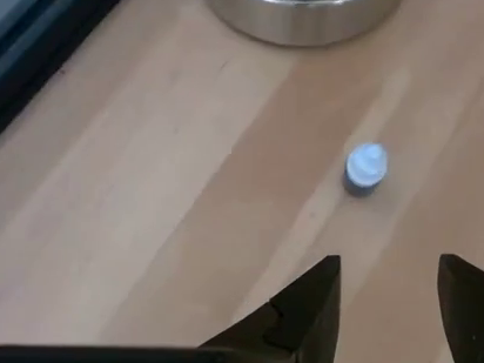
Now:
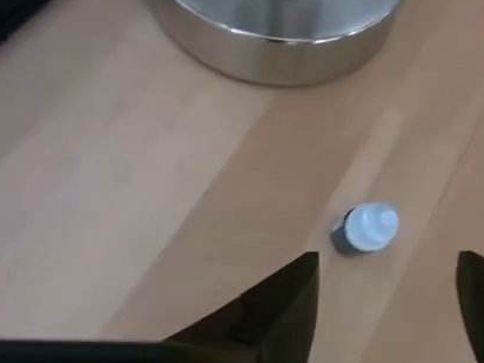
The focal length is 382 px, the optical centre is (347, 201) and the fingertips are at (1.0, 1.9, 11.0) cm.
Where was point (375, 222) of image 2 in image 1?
[366, 157]
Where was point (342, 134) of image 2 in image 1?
[357, 89]
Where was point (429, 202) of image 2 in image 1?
[432, 151]
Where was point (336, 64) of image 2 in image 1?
[355, 22]
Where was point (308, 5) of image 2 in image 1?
out of view
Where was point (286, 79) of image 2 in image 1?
[310, 40]
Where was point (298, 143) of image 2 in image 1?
[318, 97]
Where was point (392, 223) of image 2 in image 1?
[379, 155]
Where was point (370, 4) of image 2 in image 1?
out of view
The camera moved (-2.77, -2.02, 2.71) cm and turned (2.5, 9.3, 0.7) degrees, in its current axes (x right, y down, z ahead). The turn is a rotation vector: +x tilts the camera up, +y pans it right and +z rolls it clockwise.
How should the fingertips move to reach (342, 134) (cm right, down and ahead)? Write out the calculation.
Same point in image 1: (357, 89)
Lens distortion: small
With the camera's turn undone = (357, 89) rotated by (-2.5, -9.3, -0.7) degrees = (294, 106)
Parallax in x = 294 - 342 = -48 px
Pixels from centre = 294 - 347 = -53 px
Depth = (focal length * move right - pixels from centre * move ahead) / parallax = (382 * (-2.77) - (-53) * 2.71) / (-48) = (-1058.14 - (-143.63)) / (-48) = -914.51 / (-48) = 19.1 cm
Right of the camera = (x - centre x) * depth / focal length = (342 - 347) * 19.1 / 382 = -0.2 cm
Down from the camera = (y - centre y) * depth / focal length = (134 - 201) * 19.1 / 382 = -3.4 cm
From the fingertips = (right, down, depth) - fingertips = (-0.2, -3.4, 19.1) - (1.0, 1.9, 11.0) = (-1.2, -5.3, 8.1) cm
Would the fingertips close on that exact spot? no
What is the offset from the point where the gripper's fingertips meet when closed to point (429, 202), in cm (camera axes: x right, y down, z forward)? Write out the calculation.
Same point in image 1: (432, 151)
Lens distortion: small
With the camera's turn undone = (432, 151) rotated by (-2.5, -9.3, -0.7) degrees = (368, 168)
Parallax in x = 368 - 429 = -61 px
Pixels from centre = 368 - 347 = 21 px
Depth = (focal length * move right - pixels from centre * move ahead) / parallax = (382 * (-2.77) - 21 * 2.71) / (-61) = (-1058.14 - 56.91) / (-61) = -1115.05 / (-61) = 18.3 cm
Right of the camera = (x - centre x) * depth / focal length = (429 - 347) * 18.3 / 382 = 3.9 cm
Down from the camera = (y - centre y) * depth / focal length = (202 - 201) * 18.3 / 382 = 0.0 cm
From the fingertips = (right, down, depth) - fingertips = (3.9, 0.0, 18.3) - (1.0, 1.9, 11.0) = (2.9, -1.9, 7.3) cm
Would the fingertips close on that exact spot? no
